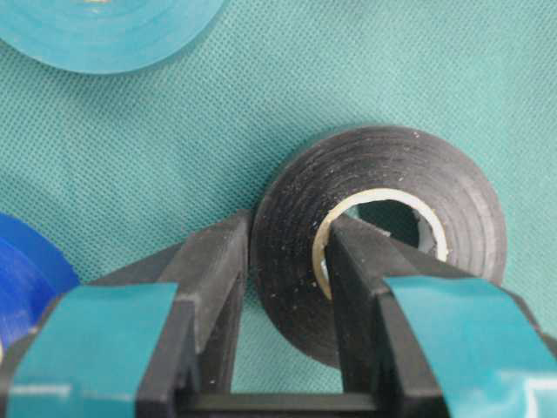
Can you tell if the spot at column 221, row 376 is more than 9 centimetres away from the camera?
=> yes
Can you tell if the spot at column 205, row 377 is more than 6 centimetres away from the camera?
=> yes
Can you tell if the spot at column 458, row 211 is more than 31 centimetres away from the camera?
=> no
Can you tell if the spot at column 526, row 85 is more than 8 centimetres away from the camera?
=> yes
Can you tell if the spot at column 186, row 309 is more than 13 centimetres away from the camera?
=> no
